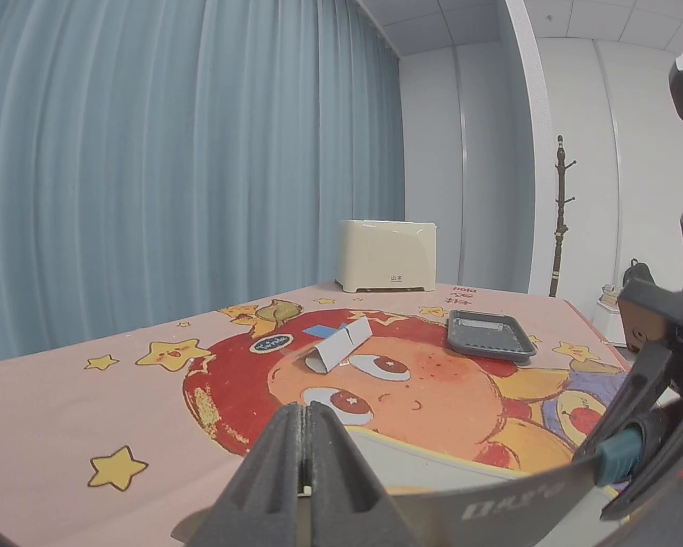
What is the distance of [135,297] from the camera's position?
695 millimetres

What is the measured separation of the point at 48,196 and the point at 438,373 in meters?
0.932

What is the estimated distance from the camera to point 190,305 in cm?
86.8

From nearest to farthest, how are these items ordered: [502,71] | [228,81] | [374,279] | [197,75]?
[374,279] < [197,75] < [228,81] < [502,71]

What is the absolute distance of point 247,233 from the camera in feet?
3.679

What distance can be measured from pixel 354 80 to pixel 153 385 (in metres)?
2.186

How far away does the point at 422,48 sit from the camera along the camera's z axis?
2.393 m

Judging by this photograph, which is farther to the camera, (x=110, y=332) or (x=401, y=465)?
(x=110, y=332)

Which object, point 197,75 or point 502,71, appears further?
point 502,71

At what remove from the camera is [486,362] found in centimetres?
28.9

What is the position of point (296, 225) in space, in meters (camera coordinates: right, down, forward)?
(-0.221, -0.241, 1.345)

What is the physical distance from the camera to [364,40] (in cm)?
188.3

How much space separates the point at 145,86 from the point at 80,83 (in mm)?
209

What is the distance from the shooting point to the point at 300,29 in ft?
3.918

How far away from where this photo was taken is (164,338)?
29.3cm

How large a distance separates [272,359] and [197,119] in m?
0.911

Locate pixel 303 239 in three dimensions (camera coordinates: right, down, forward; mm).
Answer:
(-194, -177, 1415)
